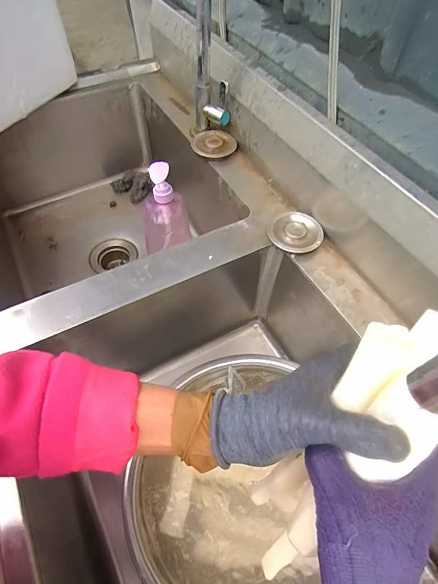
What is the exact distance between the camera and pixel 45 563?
0.60 m

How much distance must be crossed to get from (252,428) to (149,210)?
477mm

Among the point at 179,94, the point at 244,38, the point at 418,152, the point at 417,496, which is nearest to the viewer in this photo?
the point at 417,496

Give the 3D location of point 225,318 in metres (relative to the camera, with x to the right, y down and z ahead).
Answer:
(0.014, 0.052, 0.675)

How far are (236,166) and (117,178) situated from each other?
39.8cm

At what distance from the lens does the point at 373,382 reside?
226mm

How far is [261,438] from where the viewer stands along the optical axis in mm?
240

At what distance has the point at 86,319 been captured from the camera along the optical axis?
0.45 m

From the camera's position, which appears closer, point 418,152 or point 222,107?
point 418,152

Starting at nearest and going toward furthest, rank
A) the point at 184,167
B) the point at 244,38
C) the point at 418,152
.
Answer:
the point at 418,152
the point at 244,38
the point at 184,167

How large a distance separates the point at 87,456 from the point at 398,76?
55.5 centimetres

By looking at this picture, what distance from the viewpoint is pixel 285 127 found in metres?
0.54

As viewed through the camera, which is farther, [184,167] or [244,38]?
[184,167]

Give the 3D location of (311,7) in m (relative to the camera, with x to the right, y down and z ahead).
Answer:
(0.145, -0.447, 0.546)

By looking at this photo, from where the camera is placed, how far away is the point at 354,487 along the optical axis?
21.4cm

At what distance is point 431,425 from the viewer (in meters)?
0.21

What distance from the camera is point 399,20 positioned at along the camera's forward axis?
427mm

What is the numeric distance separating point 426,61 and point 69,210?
2.525 feet

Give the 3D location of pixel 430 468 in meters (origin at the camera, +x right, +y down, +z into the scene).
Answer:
(0.135, 0.113, 0.221)

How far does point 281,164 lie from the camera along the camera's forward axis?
22.80 inches

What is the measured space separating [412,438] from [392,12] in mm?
502

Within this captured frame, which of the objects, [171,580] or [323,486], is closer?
[323,486]

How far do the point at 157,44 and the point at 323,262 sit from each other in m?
0.70
